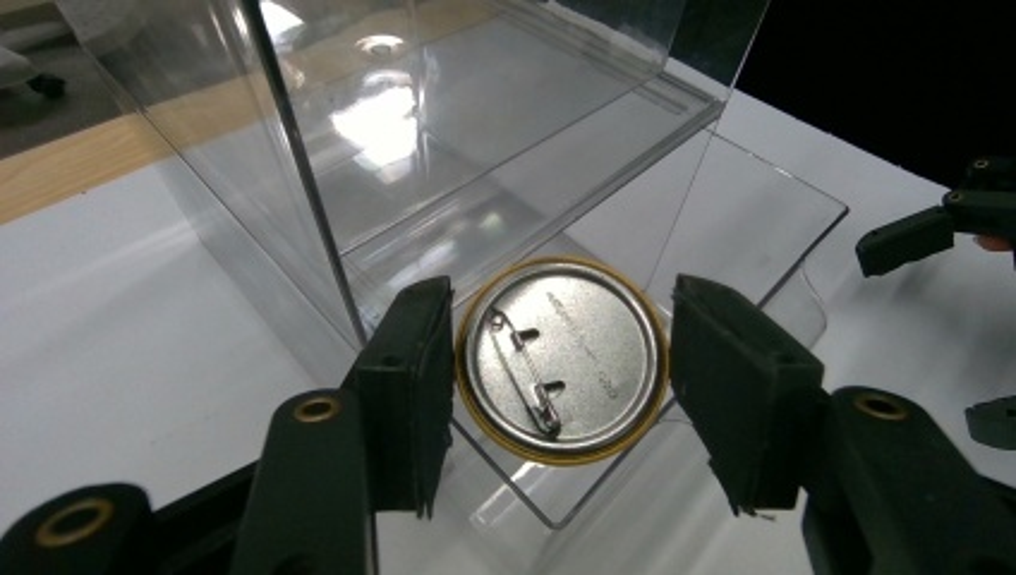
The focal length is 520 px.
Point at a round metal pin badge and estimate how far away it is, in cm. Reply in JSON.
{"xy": [561, 341], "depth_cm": 9.2}
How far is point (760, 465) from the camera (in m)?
0.072
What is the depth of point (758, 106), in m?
0.393
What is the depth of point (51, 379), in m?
0.228
